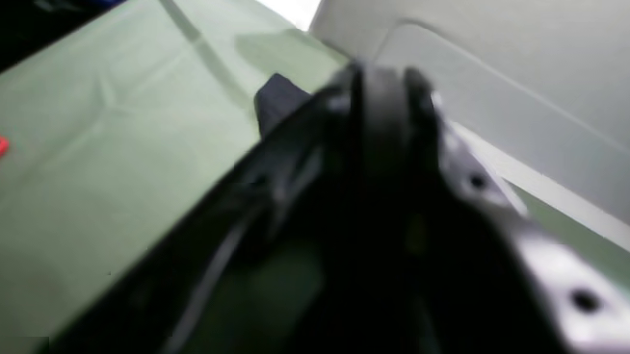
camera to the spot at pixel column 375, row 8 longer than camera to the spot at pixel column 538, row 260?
yes

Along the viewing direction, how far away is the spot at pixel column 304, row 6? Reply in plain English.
The spot at pixel column 304, row 6 sits about 807 millimetres away.

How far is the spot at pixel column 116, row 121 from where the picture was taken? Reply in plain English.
The spot at pixel column 116, row 121 sits about 517 millimetres away.

